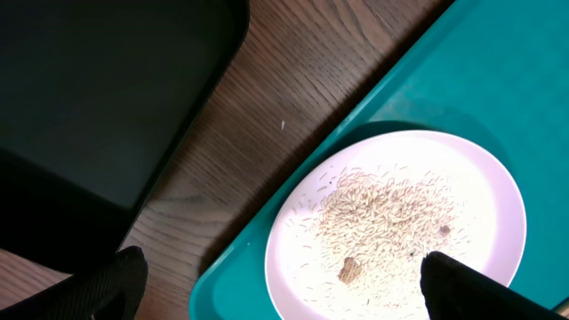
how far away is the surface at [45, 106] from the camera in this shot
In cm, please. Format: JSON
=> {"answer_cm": 17.4}
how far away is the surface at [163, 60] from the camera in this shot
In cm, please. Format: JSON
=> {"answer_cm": 17.3}
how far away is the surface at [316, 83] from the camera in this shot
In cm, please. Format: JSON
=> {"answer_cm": 18.5}
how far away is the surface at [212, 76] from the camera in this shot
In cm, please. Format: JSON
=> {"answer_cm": 17.8}
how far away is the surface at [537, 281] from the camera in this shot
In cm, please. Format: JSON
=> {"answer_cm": 24.7}
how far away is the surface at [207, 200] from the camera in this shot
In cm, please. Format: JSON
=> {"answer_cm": 20.3}
